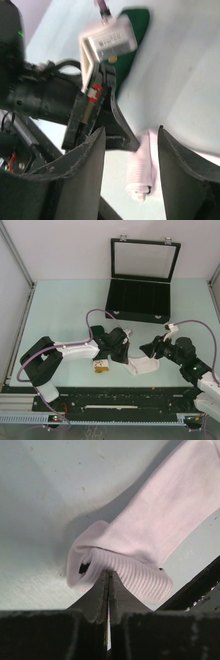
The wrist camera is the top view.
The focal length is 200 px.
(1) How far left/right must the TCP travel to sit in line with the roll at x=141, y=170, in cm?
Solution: right 1.2 centimetres
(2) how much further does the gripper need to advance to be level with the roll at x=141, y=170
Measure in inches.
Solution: 1.0 inches
